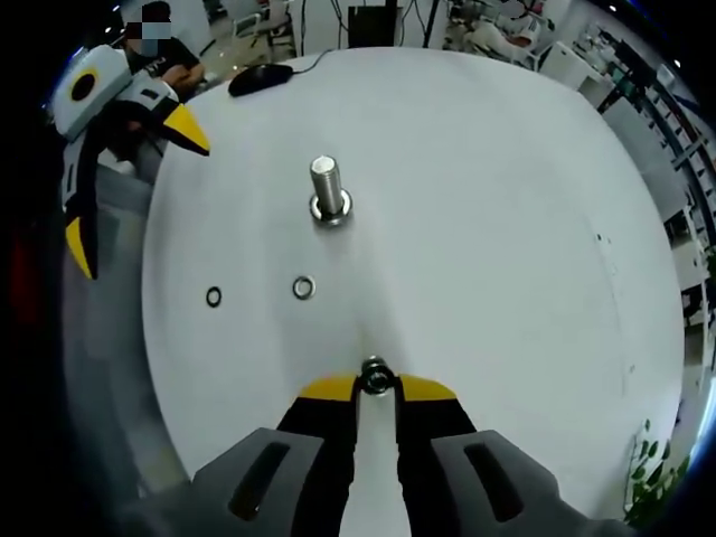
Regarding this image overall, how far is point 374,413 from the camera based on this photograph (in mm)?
160

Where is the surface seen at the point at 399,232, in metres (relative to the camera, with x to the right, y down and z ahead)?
(0.028, -0.035, 0.199)

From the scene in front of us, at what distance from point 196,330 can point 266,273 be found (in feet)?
0.296

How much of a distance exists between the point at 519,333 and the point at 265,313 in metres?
0.221

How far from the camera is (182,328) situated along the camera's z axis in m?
0.171

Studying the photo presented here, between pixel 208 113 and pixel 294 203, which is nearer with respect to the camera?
pixel 294 203

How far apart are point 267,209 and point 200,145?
95 millimetres

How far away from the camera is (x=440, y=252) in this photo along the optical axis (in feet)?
0.641

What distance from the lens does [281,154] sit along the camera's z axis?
0.221 meters

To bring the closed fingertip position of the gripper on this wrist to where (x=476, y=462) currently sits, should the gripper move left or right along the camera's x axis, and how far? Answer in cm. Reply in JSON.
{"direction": "right", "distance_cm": 2.5}

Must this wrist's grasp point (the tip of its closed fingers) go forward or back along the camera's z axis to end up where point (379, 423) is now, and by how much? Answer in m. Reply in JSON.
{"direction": "forward", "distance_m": 0.032}

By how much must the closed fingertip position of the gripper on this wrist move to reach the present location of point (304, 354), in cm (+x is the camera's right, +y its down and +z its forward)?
(-5.2, 0.0, 4.6)

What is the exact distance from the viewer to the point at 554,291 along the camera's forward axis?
0.189 metres

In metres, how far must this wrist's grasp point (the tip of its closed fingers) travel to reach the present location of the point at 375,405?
0.054

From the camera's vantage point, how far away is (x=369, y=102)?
0.249 metres

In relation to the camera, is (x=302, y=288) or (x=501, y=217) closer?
(x=302, y=288)

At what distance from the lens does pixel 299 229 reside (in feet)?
0.649

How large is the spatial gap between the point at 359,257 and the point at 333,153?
0.118m

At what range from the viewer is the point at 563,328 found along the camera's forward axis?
0.178 meters

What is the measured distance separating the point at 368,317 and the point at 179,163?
32.2 centimetres

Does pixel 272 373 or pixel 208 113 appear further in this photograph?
pixel 208 113

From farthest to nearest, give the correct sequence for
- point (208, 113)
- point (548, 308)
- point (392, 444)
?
point (208, 113) > point (548, 308) > point (392, 444)

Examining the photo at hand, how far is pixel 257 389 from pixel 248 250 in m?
0.121

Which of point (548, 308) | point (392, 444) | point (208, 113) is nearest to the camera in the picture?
point (392, 444)

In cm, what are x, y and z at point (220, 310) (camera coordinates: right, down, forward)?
(-12.7, 3.2, 17.8)

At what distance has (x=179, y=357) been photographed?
16.4cm

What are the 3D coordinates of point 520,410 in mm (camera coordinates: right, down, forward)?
(143, 127, 158)
